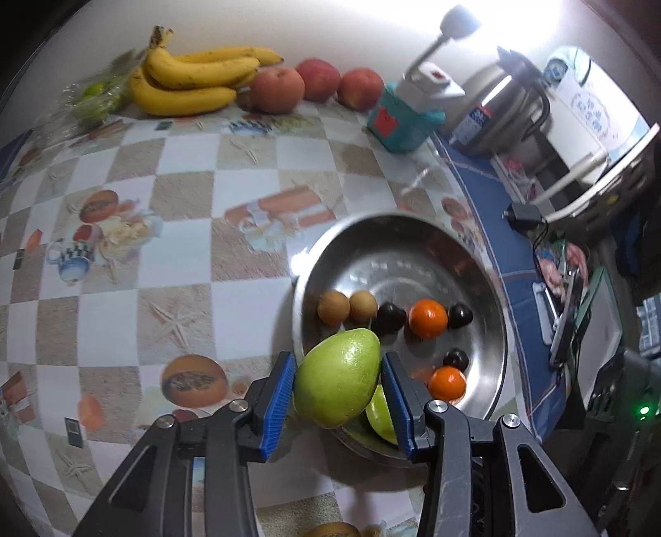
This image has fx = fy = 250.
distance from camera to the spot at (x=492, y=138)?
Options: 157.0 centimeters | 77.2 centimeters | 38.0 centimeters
38.0 centimeters
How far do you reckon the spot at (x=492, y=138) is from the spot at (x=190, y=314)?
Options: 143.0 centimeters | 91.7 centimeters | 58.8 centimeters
58.8 centimeters
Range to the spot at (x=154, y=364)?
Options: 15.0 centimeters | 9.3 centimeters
15.0 centimeters
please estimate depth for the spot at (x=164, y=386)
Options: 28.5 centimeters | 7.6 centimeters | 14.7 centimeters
14.7 centimeters
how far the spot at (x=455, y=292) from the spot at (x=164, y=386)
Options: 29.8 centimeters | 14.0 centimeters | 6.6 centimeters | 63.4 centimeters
29.8 centimeters
